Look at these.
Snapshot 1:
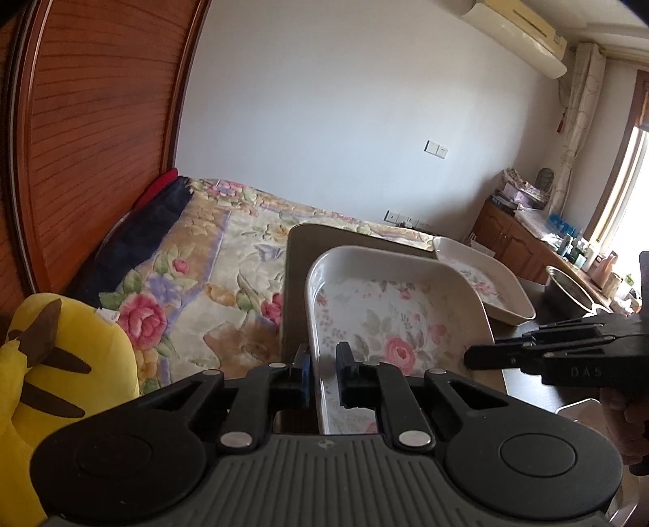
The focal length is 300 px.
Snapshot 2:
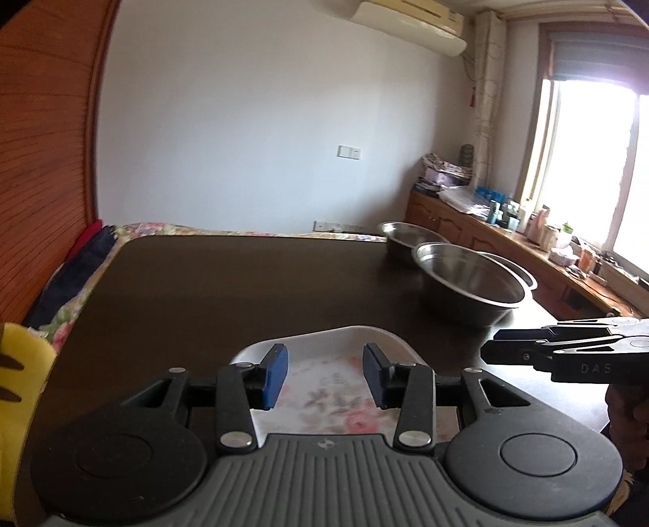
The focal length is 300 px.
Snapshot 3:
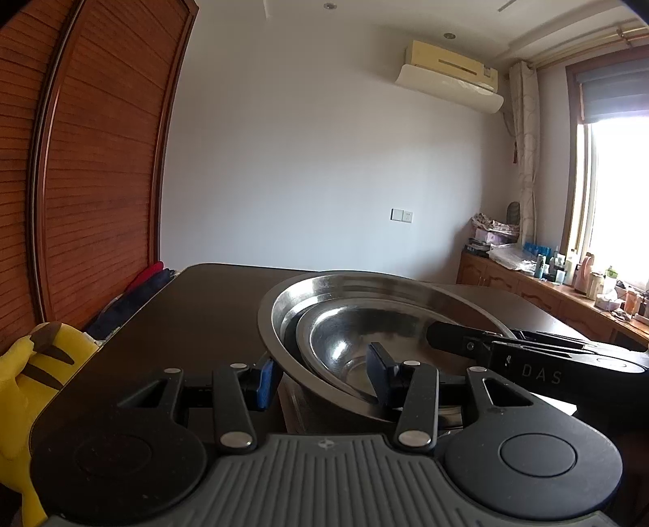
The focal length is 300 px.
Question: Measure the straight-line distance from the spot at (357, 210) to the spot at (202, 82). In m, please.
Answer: 1.62

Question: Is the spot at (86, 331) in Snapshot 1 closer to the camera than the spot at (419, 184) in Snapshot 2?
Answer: yep

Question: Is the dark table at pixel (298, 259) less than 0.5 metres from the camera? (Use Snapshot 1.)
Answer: yep

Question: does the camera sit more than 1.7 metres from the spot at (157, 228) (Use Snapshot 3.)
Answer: nope

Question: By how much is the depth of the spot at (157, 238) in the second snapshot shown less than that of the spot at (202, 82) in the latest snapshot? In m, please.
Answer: 1.41

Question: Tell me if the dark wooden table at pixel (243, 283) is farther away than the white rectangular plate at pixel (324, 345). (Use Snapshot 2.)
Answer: yep

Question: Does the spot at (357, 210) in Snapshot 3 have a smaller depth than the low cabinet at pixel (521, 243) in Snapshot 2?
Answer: nope

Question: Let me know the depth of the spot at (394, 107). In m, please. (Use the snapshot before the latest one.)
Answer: 1.99

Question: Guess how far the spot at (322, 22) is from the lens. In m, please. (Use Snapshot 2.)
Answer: 1.54

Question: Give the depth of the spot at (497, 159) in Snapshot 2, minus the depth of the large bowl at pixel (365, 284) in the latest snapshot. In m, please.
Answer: 1.62

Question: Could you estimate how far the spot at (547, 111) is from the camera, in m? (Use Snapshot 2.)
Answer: 1.41

